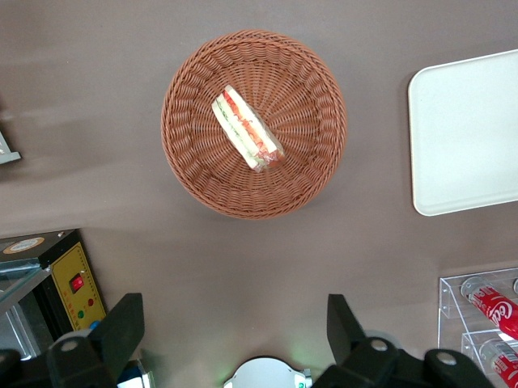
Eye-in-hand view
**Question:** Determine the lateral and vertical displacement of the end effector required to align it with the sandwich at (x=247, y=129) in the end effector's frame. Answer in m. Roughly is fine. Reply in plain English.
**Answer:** In gripper coordinates, pointing the fingers straight at the sandwich at (x=247, y=129) calls for a shift of 0.01 meters to the left and 0.10 meters up.

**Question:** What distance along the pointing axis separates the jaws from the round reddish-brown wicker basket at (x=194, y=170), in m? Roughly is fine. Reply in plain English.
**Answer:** To be level with the round reddish-brown wicker basket at (x=194, y=170), the gripper must still advance 0.39 meters.

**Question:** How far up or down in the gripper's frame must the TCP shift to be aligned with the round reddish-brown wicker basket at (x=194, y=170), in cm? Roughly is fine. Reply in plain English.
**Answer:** The TCP, moving up or down in the tool frame to center on the round reddish-brown wicker basket at (x=194, y=170), needs to go 4 centimeters up.

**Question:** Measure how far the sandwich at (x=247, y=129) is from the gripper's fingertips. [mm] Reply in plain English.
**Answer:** The separation between the fingertips and the sandwich at (x=247, y=129) measures 325 millimeters.

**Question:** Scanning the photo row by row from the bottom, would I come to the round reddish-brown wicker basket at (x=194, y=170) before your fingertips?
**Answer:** No.

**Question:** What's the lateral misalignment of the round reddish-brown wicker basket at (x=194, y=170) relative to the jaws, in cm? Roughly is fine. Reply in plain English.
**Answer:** Seen from the wrist camera, the round reddish-brown wicker basket at (x=194, y=170) is offset from the fingertips by 10 centimeters to the left.

